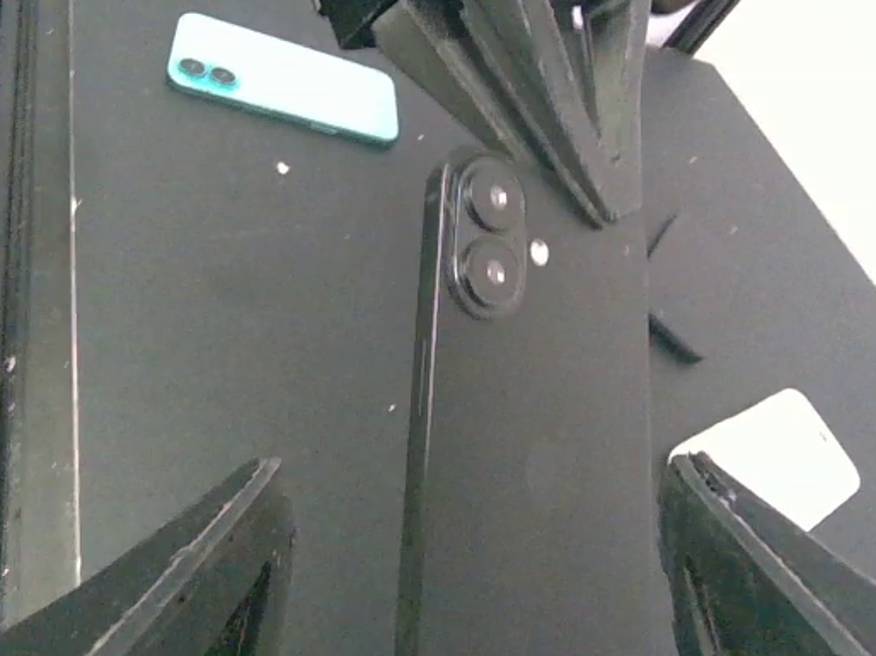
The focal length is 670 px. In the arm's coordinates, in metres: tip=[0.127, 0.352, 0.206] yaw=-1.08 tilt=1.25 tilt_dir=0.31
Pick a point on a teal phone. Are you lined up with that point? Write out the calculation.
Teal phone: at (282, 80)
Spot straight below the gripper: below the picture
Gap right in the picture: about -0.042 m
Gap up in the picture: about 0.335 m
Picture right, in the arm's axes = (cos(yaw), sin(yaw)) = (cos(-1.08), sin(-1.08)) = (0.471, -0.882)
Picture up, in the arm's axes = (-sin(yaw), cos(yaw)) = (0.882, 0.471)
Move = gap right * picture right + gap up * picture up = -0.042 * (0.471, -0.882) + 0.335 * (0.882, 0.471) = (0.276, 0.195) m
Goal = tip + move = (0.127, 0.352) + (0.276, 0.195) = (0.403, 0.547) m
Length of the move = sqrt(0.276^2 + 0.195^2) = 0.338 m
Lined up (within 0.02 m)? 0.338 >= 0.02, so no
